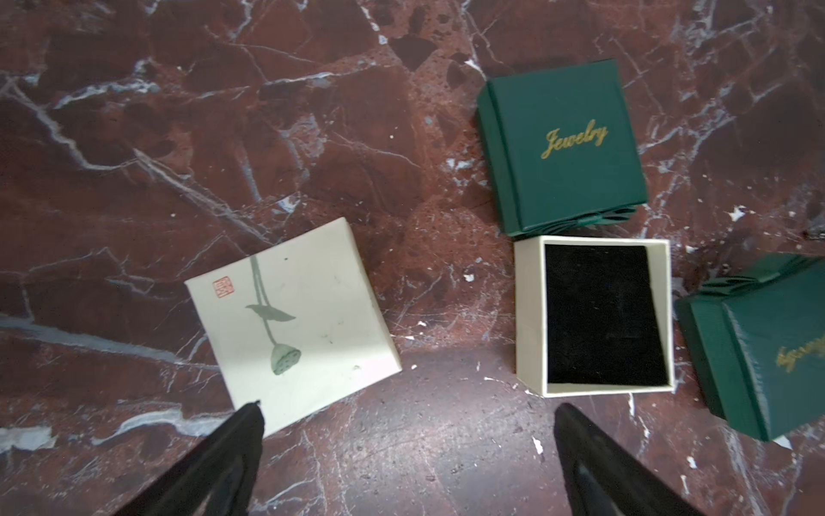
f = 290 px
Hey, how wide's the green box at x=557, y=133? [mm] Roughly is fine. 88 mm
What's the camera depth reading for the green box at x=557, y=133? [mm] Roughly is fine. 168 mm
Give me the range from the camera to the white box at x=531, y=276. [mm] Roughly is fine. 174 mm
